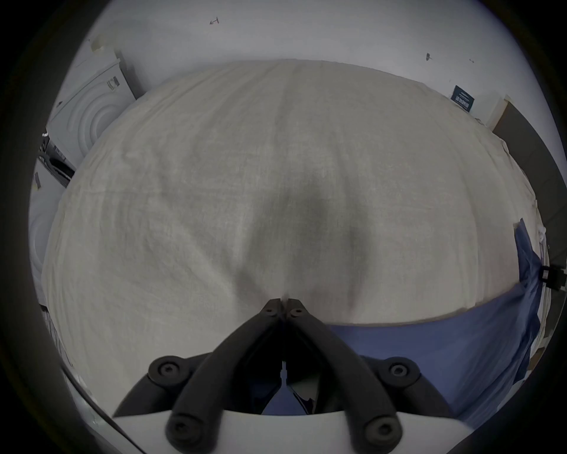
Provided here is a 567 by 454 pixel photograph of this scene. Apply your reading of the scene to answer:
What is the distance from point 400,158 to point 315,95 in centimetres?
18.3

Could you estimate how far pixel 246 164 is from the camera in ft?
0.523

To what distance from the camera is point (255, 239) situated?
0.423 ft

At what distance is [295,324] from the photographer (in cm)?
7.7

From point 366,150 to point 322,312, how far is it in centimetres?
17.3

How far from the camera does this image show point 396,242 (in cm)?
12.2

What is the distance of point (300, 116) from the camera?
0.194 metres

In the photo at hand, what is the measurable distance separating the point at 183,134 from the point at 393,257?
0.998 ft

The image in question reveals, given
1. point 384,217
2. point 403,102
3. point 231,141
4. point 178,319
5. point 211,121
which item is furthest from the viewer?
point 403,102

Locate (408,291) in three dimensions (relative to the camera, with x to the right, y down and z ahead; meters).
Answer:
(0.101, 0.052, 0.105)

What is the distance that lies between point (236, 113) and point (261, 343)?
274mm

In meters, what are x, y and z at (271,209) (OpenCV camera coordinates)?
(-0.011, -0.015, 0.138)

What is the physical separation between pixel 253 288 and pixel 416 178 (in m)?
0.204

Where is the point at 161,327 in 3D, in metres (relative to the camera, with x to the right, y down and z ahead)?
(-0.106, 0.086, 0.102)

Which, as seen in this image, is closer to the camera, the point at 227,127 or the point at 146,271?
the point at 146,271

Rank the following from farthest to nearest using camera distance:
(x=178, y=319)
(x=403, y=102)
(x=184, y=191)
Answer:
(x=403, y=102) → (x=184, y=191) → (x=178, y=319)

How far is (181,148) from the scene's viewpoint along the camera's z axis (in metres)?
0.183

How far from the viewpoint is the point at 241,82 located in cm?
28.5

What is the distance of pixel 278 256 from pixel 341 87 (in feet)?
1.169

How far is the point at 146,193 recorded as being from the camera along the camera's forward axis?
0.157 metres

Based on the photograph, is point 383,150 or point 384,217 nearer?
point 384,217

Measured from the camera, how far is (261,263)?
121 mm
